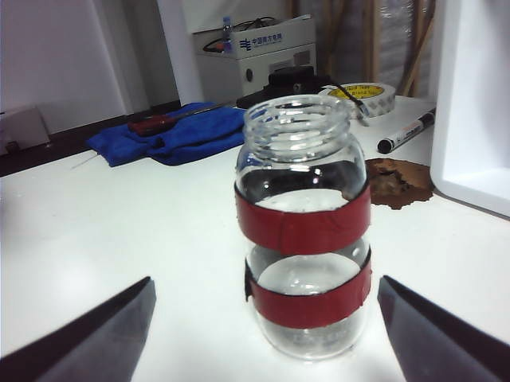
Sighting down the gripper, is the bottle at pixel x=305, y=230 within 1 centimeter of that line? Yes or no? no
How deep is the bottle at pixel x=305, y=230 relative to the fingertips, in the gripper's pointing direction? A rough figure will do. I'd say 5 centimeters.
